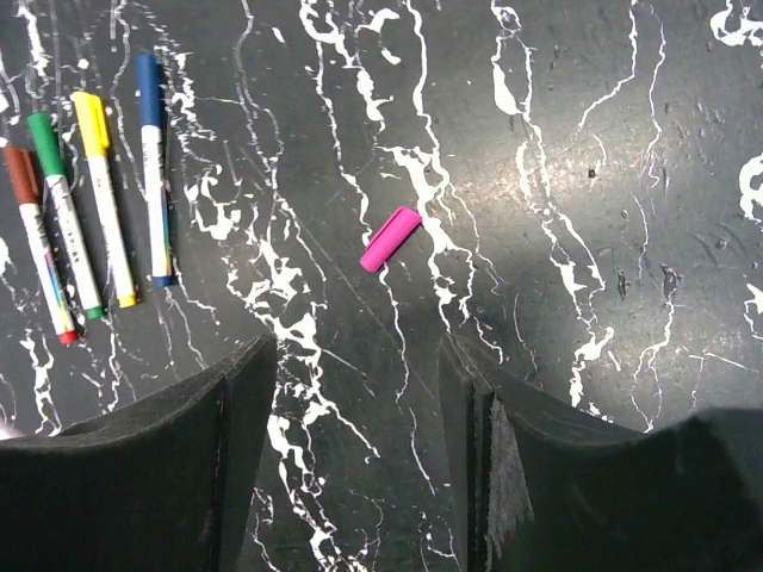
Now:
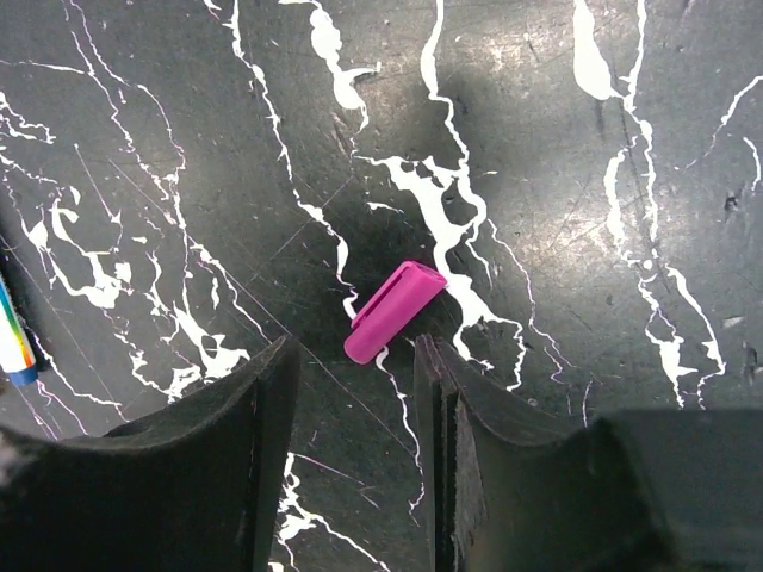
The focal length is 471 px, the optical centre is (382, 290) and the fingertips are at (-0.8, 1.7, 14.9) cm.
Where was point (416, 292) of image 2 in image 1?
[406, 223]
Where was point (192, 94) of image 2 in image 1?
[292, 113]
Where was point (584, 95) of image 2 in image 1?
[501, 112]
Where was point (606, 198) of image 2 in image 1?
[518, 170]
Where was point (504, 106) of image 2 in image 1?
[458, 118]
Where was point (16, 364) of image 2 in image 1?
[160, 271]
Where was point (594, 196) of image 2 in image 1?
[511, 169]
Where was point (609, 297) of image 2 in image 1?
[525, 233]
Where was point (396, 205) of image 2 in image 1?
[397, 175]
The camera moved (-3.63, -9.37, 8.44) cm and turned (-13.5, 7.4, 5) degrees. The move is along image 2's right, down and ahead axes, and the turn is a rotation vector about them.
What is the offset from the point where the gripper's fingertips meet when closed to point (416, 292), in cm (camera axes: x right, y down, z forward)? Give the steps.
Match in image 1: (406, 223)
Lens distortion: small
With the camera's turn undone = (406, 223) rotated by (13.5, -7.4, -5) degrees = (333, 104)
Disparity in y = 104 - 292 = -188 px
Pixels from centre = 104 - 290 = -186 px
Depth = (focal length * move down - pixels from centre * move ahead) / disparity = (471 * (-9.37) - (-186) * 8.44) / (-188) = (-4413.27 - (-1569.84)) / (-188) = -2843.43 / (-188) = 15.1 cm
Right of the camera = (x - centre x) * depth / focal length = (416 - 382) * 15.1 / 471 = 1.1 cm
Down from the camera = (y - centre y) * depth / focal length = (292 - 290) * 15.1 / 471 = 0.1 cm
From the fingertips = (right, down, depth) - fingertips = (1.1, 0.1, 15.1) - (-0.8, 1.7, 14.9) = (1.9, -1.6, 0.2) cm
Is that point where the fingertips would close? maybe
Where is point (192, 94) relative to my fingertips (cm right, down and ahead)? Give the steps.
Match in image 1: (292, 113)
Lens distortion: small
With the camera's turn undone = (292, 113) rotated by (13.5, -7.4, -5) degrees = (187, -26)
Disparity in y = -26 - 94 = -120 px
Pixels from centre = -26 - 290 = -316 px
Depth = (focal length * move down - pixels from centre * move ahead) / disparity = (471 * (-9.37) - (-316) * 8.44) / (-120) = (-4413.27 - (-2667.04)) / (-120) = -1746.23 / (-120) = 14.6 cm
Right of the camera = (x - centre x) * depth / focal length = (192 - 382) * 14.6 / 471 = -5.9 cm
Down from the camera = (y - centre y) * depth / focal length = (94 - 290) * 14.6 / 471 = -6.1 cm
From the fingertips = (right, down, depth) - fingertips = (-5.9, -6.1, 14.6) - (-0.8, 1.7, 14.9) = (-5.1, -7.8, -0.3) cm
Is that point where the fingertips would close? no
